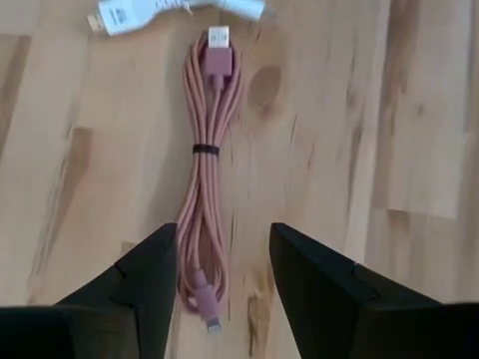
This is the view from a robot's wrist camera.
**Question:** Teleop check — nudging the hand 3cm forward, would it still be short of the hank near [207, 171]? (Y/N)
**Answer:** Y

**Question:** Looking at the image, how far left or right of the fingertips is the hank near [207, 171] in centimeters? Answer in a sentence.
**Answer:** Relative to the jaws, the side-to-side position of the hank near [207, 171] is 0.6cm to the left.

